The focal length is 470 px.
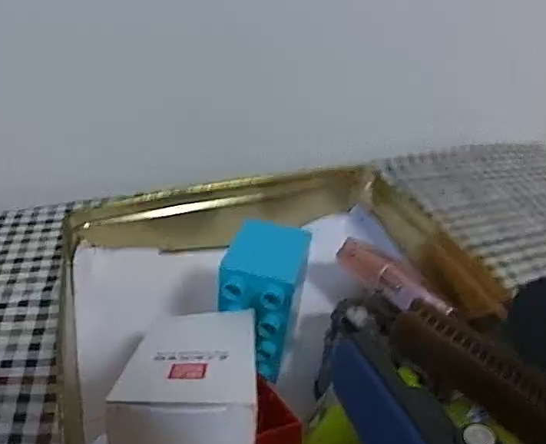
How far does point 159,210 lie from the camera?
0.885 ft

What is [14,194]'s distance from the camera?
1.166ft

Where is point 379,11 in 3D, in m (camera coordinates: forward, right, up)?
(0.388, 0.105, 0.183)

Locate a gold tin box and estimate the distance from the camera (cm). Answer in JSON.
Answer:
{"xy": [228, 194], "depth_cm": 29.1}

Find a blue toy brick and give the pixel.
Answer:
[263,286]

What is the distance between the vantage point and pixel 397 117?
45.8 centimetres

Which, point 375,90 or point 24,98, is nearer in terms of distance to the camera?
point 24,98

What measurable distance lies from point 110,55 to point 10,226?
0.501 ft

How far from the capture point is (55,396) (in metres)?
0.19

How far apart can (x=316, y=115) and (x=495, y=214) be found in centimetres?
18.3

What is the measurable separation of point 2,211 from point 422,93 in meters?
0.42

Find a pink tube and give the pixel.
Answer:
[389,275]

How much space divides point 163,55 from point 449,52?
290 mm

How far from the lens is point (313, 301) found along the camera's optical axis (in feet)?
0.85

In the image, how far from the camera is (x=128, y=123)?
1.194ft

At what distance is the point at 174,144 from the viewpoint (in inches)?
15.25

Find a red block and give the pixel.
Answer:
(278, 436)

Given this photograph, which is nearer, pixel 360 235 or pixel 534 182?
pixel 360 235

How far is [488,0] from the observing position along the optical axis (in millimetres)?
423

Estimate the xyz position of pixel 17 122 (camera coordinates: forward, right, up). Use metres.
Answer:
(0.329, -0.201, 0.080)

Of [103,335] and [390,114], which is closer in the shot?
[103,335]

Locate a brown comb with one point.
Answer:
(481, 367)

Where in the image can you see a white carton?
(190, 398)
